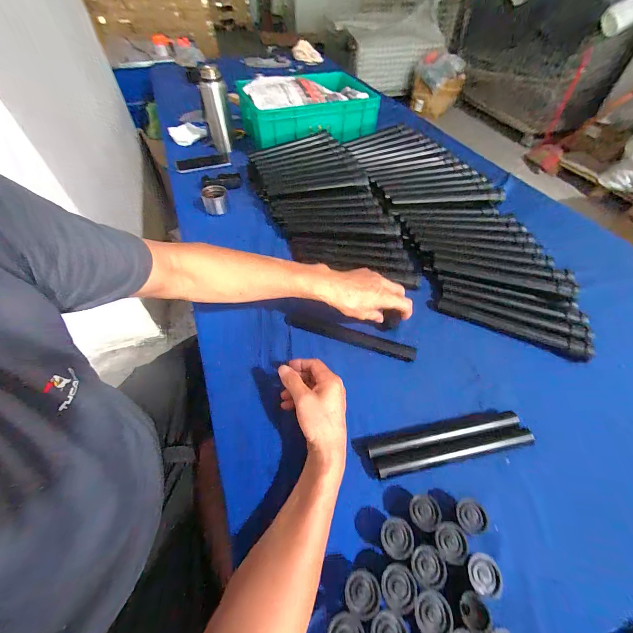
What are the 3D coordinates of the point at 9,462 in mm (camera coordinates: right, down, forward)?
(-211, 100, 200)

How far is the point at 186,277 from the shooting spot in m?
0.401

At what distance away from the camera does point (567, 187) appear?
2083 mm

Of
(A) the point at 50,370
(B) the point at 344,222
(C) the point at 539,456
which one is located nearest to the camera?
(A) the point at 50,370

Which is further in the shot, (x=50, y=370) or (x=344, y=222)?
(x=344, y=222)

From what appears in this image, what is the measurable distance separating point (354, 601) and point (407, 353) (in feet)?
1.042

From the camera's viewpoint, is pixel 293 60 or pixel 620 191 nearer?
pixel 293 60

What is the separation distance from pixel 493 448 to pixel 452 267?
34.7 centimetres

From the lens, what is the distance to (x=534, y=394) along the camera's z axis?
465 mm

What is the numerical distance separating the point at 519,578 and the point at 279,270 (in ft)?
1.521

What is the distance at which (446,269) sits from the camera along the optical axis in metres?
0.595

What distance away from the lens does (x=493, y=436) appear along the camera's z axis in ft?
1.313

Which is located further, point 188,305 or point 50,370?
point 188,305

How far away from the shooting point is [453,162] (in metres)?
0.752

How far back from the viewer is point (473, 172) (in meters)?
0.720

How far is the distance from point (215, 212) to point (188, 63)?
1.222 meters

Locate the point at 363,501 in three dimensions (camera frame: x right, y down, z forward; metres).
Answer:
(0.059, 0.232, 0.367)

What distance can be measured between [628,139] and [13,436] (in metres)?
3.053

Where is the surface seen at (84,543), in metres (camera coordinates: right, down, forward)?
(-0.206, 0.202, 0.259)

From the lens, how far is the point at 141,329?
1.261m

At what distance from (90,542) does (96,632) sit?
2.54 inches

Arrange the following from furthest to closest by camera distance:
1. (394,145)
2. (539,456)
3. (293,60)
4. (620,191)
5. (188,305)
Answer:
(620,191), (293,60), (188,305), (394,145), (539,456)

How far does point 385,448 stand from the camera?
0.392 m
